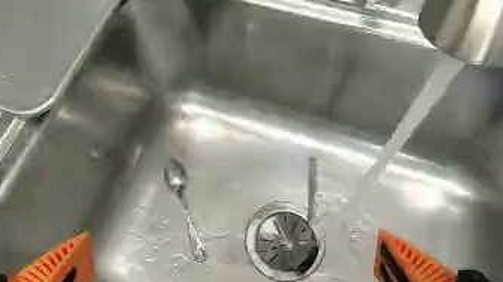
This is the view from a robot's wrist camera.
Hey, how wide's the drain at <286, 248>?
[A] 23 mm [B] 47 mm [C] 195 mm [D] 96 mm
D
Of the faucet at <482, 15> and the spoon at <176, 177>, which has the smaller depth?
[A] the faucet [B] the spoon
A
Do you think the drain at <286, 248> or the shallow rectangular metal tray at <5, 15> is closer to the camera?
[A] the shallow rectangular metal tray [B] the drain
A
